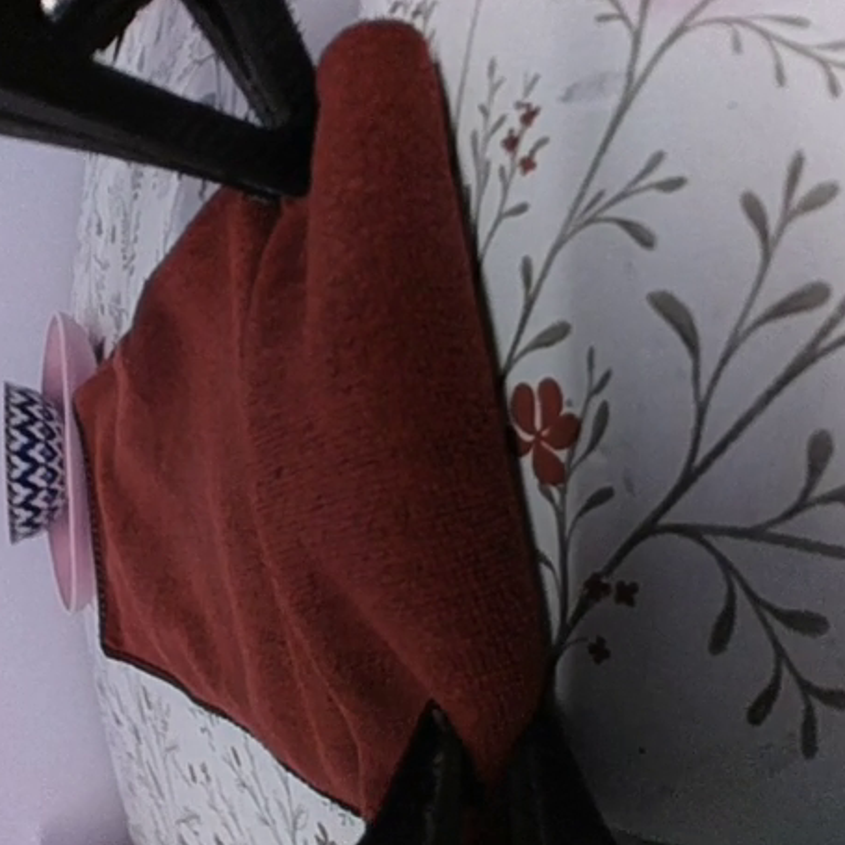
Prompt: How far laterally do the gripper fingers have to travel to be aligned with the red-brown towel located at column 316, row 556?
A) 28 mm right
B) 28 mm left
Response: B) 28 mm left

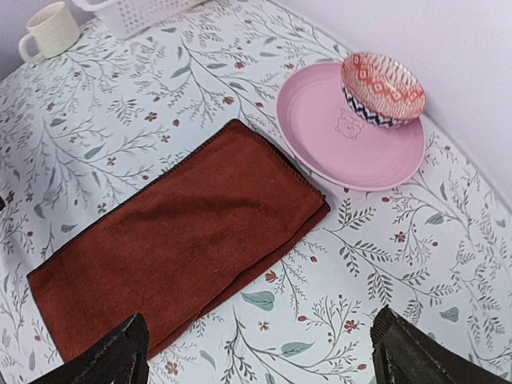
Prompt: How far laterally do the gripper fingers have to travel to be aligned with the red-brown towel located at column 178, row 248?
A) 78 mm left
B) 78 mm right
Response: A) 78 mm left

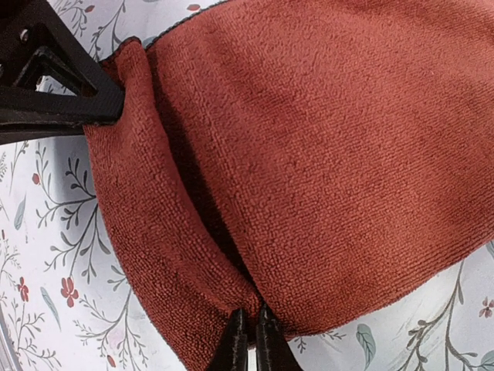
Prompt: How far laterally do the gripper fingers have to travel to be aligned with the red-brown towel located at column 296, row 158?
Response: 15 mm right

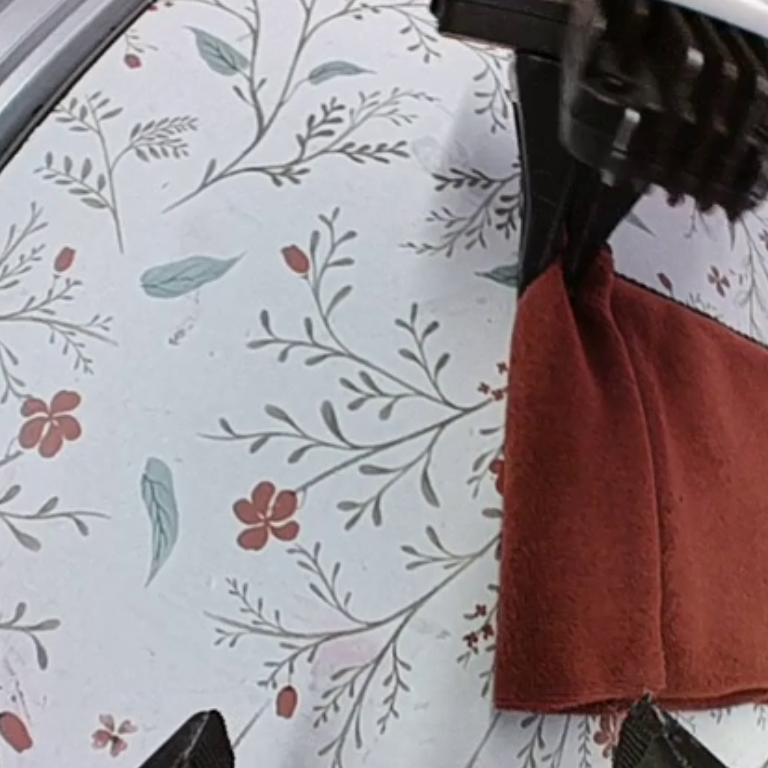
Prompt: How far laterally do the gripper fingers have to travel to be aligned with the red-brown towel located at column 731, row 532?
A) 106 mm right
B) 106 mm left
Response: A) 106 mm right

